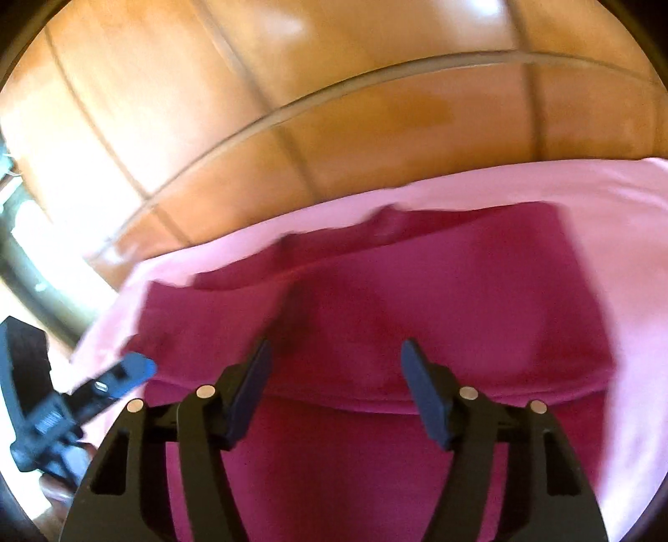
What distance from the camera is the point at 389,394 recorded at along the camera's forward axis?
0.130m

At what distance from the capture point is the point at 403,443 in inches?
4.54

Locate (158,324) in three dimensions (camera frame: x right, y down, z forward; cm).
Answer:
(-19.7, 5.6, 24.0)

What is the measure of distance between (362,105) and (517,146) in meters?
0.237

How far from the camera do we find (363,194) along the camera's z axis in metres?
0.358

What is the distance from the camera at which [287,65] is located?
0.255 meters

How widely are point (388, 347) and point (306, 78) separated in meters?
0.339

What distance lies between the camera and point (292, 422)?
0.487 ft

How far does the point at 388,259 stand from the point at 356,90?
25.5 centimetres

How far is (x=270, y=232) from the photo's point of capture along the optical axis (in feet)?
1.272

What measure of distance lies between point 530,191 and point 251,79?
0.387 m

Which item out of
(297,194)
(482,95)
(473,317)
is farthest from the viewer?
(297,194)

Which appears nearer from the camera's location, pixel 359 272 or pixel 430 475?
pixel 430 475

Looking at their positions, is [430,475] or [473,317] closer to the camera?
[430,475]

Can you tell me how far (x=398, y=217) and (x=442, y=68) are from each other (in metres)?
0.226

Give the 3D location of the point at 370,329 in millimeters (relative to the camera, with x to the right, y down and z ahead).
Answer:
(23, 33, 157)

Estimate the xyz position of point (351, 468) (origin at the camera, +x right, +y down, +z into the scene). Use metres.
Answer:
(0.011, 0.109, 0.115)

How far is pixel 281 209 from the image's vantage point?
1.482 ft

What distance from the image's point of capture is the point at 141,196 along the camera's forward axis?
444mm

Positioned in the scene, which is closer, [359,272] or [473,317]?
[473,317]

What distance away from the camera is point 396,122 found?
0.300 metres

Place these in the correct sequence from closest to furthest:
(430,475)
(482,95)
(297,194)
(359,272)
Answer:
(430,475)
(359,272)
(482,95)
(297,194)

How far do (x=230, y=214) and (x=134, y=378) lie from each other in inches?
15.01
